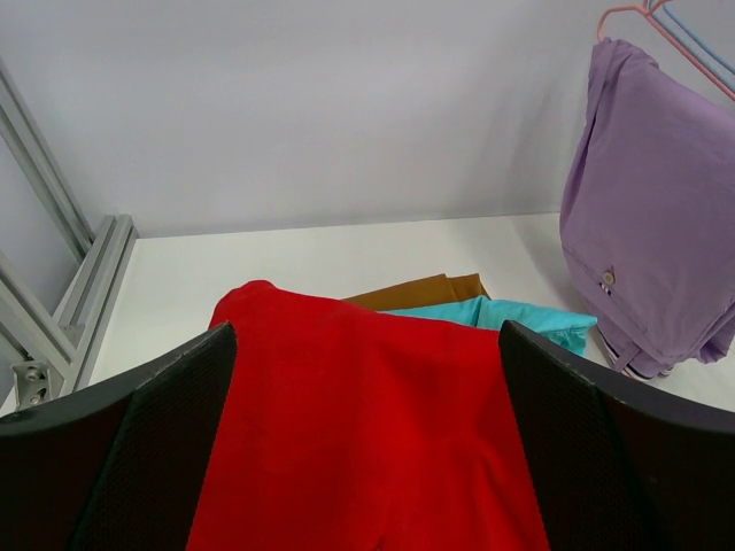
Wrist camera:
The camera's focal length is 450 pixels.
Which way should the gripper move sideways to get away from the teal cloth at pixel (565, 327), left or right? left
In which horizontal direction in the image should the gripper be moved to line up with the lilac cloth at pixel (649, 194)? right
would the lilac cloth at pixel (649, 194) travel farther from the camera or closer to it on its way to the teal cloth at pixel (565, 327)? closer
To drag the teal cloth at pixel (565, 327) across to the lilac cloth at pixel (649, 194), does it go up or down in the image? up
